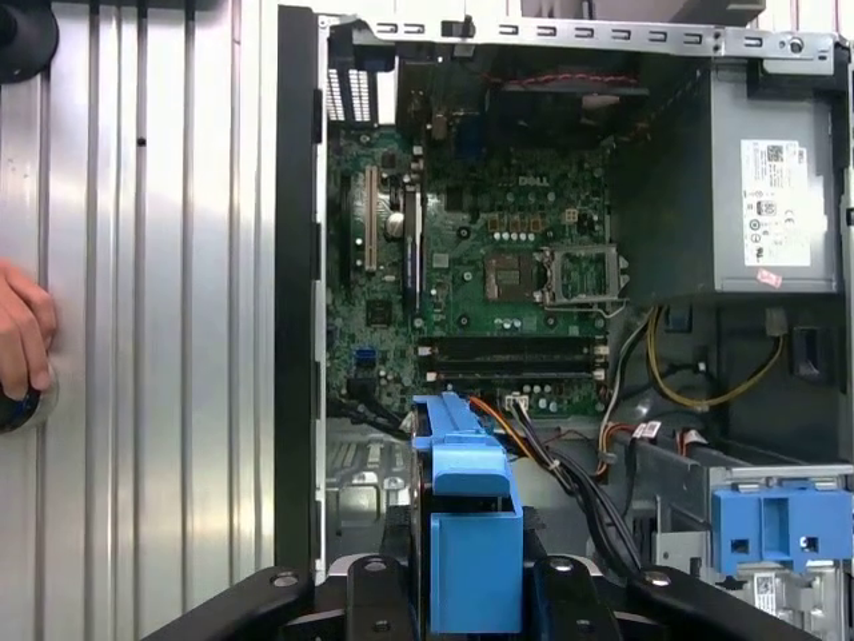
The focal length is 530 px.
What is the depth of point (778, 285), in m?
0.32
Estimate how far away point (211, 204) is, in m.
0.46
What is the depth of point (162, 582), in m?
0.44
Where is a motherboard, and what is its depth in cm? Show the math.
Position in the image: (475, 279)
Edge pixels: (469, 391), (477, 157)
Span in the image = √((477 - 469)² + (391 - 157)²) = 234 px
True span ≈ 20.1 cm
Depth = focal length · true span / span in the image = 530 · 20.1 / 234 = 45.5 cm
